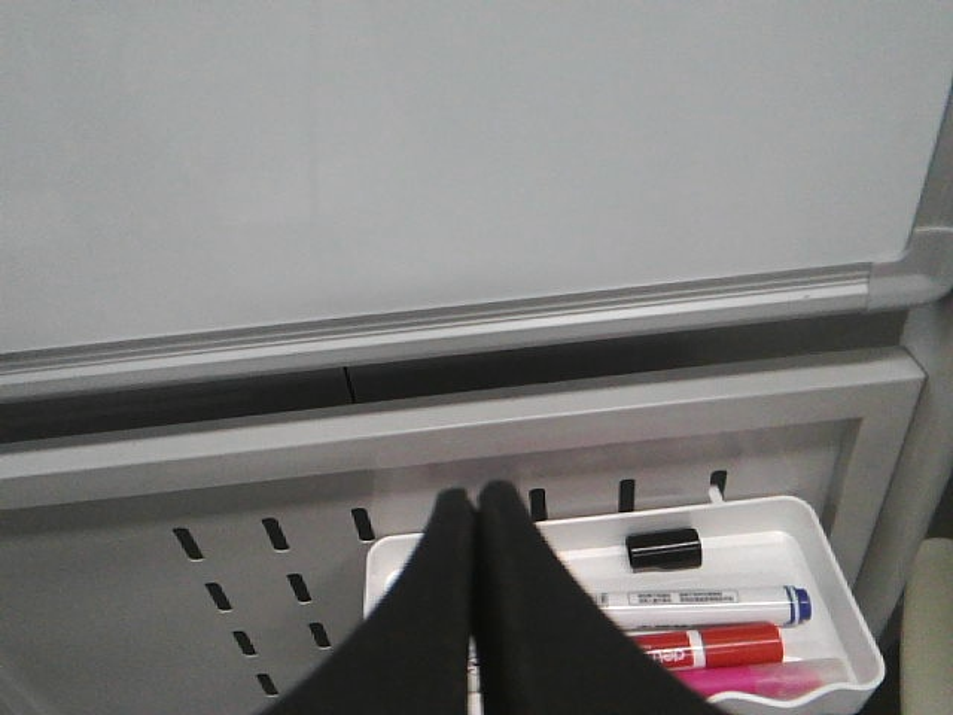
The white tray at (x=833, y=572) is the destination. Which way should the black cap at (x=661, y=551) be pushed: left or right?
Right.
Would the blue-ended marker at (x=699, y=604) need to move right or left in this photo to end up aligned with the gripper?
Left.
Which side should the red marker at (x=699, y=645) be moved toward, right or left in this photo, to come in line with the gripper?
Left.
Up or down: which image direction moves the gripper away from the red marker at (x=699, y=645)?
Up.
